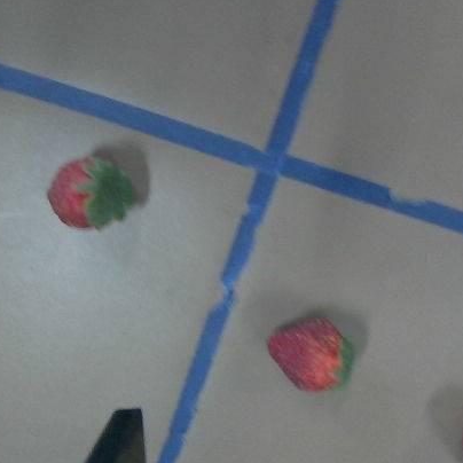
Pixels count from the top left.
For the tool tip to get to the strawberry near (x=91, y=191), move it 8.0 centimetres left, 6.6 centimetres up and 5.5 centimetres forward.
